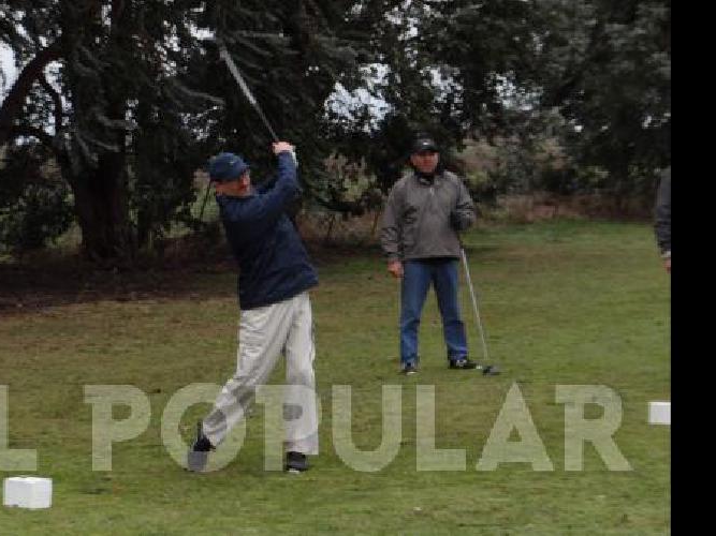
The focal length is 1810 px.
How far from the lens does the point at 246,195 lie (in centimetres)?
1072

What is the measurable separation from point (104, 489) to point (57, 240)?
74.7ft

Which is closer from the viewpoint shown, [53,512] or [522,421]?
[53,512]

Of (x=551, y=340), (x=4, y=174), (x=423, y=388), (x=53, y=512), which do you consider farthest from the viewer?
(x=4, y=174)

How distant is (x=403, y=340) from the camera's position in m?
15.6

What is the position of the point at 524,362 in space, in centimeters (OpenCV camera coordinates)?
(149, 85, 1636)

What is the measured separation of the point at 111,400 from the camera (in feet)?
46.9

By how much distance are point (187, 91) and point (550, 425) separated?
1378 cm

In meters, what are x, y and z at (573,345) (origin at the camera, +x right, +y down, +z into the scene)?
(2.12, 0.76, 17.89)

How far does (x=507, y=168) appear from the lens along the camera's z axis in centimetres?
4066

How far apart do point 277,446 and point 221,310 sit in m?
11.8

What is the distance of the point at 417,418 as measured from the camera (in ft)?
41.8

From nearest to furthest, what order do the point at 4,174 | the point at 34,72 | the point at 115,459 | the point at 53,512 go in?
the point at 53,512, the point at 115,459, the point at 34,72, the point at 4,174

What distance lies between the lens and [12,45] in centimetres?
2393

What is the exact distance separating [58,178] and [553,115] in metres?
11.0

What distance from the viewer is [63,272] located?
97.8 ft

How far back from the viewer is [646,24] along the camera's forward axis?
1328 inches

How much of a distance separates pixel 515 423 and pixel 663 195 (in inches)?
116

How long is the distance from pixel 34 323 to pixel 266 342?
11.6 m

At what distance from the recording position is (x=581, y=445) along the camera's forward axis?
1133 cm

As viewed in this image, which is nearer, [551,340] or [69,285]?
[551,340]

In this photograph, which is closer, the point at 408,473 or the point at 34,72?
the point at 408,473

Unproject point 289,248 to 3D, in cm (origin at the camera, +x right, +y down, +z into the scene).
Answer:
(-41, -12, 1073)
